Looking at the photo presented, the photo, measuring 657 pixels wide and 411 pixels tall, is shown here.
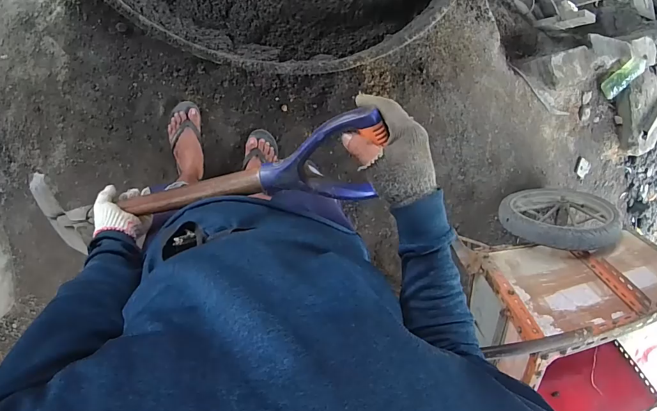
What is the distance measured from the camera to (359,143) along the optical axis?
0.445 metres

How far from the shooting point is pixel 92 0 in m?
1.074

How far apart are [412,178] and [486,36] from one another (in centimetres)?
127.1

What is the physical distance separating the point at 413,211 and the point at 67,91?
1.276 metres

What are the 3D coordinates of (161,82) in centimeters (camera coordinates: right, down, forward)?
(-55.0, -40.9, 118.4)

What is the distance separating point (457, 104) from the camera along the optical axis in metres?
1.380

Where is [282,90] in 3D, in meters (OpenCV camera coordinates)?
(-0.147, -0.379, 1.267)

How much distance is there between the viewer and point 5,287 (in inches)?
42.49

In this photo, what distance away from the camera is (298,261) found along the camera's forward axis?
0.370 m

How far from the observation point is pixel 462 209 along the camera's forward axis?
1.497 m

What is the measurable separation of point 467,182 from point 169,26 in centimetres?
121.4

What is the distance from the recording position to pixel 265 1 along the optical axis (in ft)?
4.322

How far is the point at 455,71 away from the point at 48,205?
1365mm

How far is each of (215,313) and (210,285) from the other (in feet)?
0.080

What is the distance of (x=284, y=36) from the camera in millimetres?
1347

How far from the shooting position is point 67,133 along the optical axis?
1153mm

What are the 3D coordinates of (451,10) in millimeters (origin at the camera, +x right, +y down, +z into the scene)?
(515, -708, 1332)
